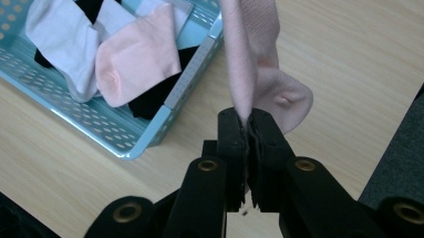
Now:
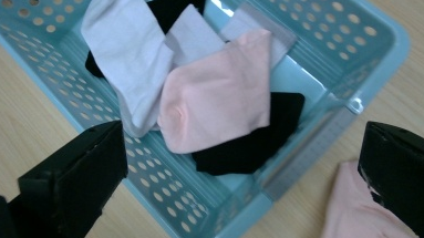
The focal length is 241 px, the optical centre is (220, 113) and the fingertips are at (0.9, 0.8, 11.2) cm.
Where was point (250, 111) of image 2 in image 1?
[162, 62]
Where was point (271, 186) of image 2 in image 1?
[168, 99]
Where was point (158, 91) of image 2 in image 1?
[92, 63]
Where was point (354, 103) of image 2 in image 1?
[212, 31]
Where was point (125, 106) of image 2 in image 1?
[71, 81]
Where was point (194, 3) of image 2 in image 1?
out of view
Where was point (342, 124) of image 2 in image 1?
[207, 47]
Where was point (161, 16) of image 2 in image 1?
[86, 9]
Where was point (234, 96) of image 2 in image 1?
[147, 53]
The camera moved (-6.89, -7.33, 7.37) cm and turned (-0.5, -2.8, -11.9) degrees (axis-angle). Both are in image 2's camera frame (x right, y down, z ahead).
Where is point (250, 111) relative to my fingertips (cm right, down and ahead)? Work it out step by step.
Same point in image 1: (162, 62)
Lens distortion: small
Corrected for the turn = (162, 62) rotated by (0.5, 2.8, 11.9) degrees = (186, 51)
Disparity in x = 186 − 250 = -64 px
Pixels from centre = 186 − 220 = -34 px
Depth = (focal length × move right − pixels from centre × move ahead) ÷ disparity = (241 × (-6.89) − (-34) × 7.37) ÷ (-64) = (-1660.49 − (-250.58)) ÷ (-64) = -1409.91 ÷ (-64) = 22.0 cm
Right of the camera = (x − centre x) × depth ÷ focal length = (250 − 220) × 22.0 ÷ 241 = 2.7 cm
Down from the camera = (y − centre y) × depth ÷ focal length = (111 − 113) × 22.0 ÷ 241 = -0.2 cm
From the fingertips = (right, down, depth) − fingertips = (2.7, -0.2, 22.0) − (0.9, 0.8, 11.2) = (1.8, -1.0, 10.8) cm
Between the fingers? no
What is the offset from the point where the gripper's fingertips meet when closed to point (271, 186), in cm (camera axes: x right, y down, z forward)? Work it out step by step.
Same point in image 1: (168, 99)
Lens distortion: small
Corrected for the turn = (168, 99) rotated by (0.5, 2.8, 11.9) degrees = (184, 88)
Disparity in y = 88 − 186 = -98 px
Pixels from centre = 88 − 113 = -25 px
Depth = (focal length × move down − pixels from centre × move ahead) ÷ disparity = (241 × (-7.33) − (-25) × 7.37) ÷ (-98) = (-1766.53 − (-184.25)) ÷ (-98) = -1582.28 ÷ (-98) = 16.1 cm
Right of the camera = (x − centre x) × depth ÷ focal length = (271 − 220) × 16.1 ÷ 241 = 3.4 cm
Down from the camera = (y − centre y) × depth ÷ focal length = (186 − 113) × 16.1 ÷ 241 = 4.9 cm
From the fingertips = (right, down, depth) − fingertips = (3.4, 4.9, 16.1) − (0.9, 0.8, 11.2) = (2.5, 4.1, 4.9) cm
Between the fingers? no
